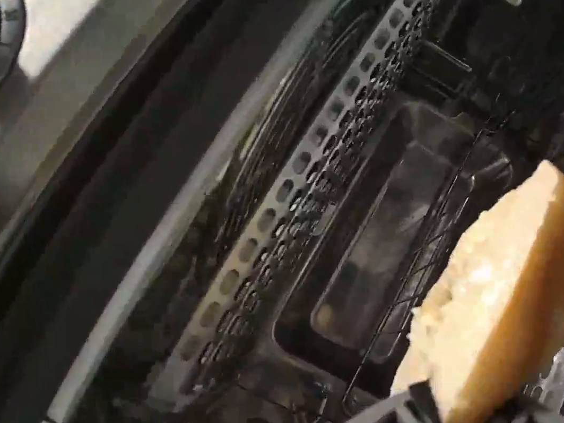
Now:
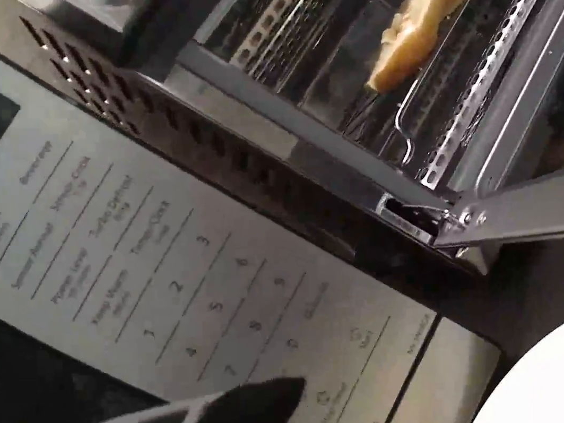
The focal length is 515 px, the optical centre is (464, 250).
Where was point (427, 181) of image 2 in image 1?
out of view
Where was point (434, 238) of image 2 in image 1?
out of view
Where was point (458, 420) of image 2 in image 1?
out of view
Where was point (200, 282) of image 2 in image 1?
out of view
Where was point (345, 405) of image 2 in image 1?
out of view
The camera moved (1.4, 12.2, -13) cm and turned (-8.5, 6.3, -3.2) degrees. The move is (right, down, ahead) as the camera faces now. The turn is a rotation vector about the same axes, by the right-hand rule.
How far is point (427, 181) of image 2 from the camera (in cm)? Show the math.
Same point in image 1: out of view, so can't triangulate
Depth ≈ 28.7 cm
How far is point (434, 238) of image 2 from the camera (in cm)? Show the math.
Same point in image 1: out of view, so can't triangulate
Depth ≈ 28.4 cm
